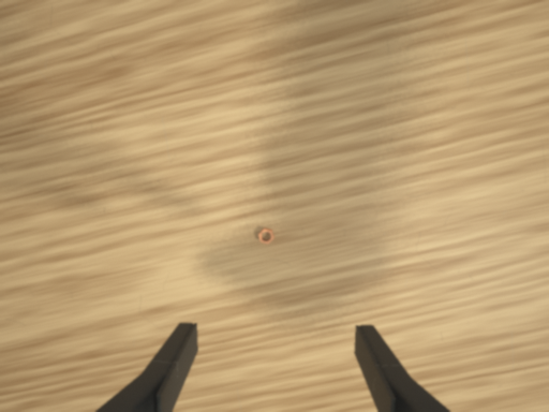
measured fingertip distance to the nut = 104 mm
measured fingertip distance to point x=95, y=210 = 172 mm
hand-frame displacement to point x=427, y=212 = right: 105 mm, up: 26 mm, forward: 106 mm
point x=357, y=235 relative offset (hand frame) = right: 57 mm, up: 10 mm, forward: 107 mm
